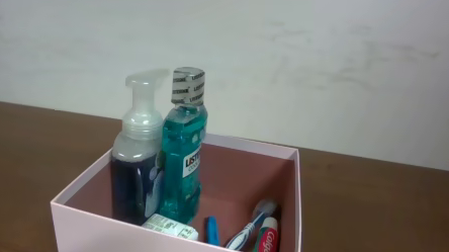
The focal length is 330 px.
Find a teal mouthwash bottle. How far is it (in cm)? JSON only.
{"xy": [185, 122], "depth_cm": 31.5}
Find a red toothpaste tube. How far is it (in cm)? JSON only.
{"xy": [266, 247], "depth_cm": 34.2}
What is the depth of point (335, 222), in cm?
41.4
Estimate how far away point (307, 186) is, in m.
0.484
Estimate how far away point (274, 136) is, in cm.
61.3
